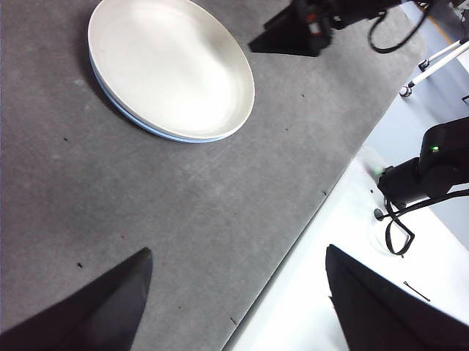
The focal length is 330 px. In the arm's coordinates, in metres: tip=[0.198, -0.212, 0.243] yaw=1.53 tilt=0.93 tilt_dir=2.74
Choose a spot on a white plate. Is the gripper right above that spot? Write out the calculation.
White plate: pixel (168, 61)
Going straight down, the gripper lands at: (136, 313)
Error right in the image ≈ -0.005 m, ignoring height (the point only appears right of the landing spot because of the viewpoint)
Error up in the image ≈ 0.291 m
Image right, in the arm's axes = (cos(yaw), sin(yaw)) = (cos(1.53), sin(1.53)) = (0.041, 0.999)
Image up, in the arm's axes = (-sin(yaw), cos(yaw)) = (-0.999, 0.041)
Move = error right · image right + error up · image up = -0.005 · (0.041, 0.999) + 0.291 · (-0.999, 0.041) = (-0.291, 0.007) m
New position = tip + move = (0.198, -0.212) + (-0.291, 0.007) = (-0.093, -0.205) m
Length of the move = √((-0.291)² + 0.007²) = 0.291 m
Lined up (within 0.02 m)? 0.291 ≥ 0.02, so no
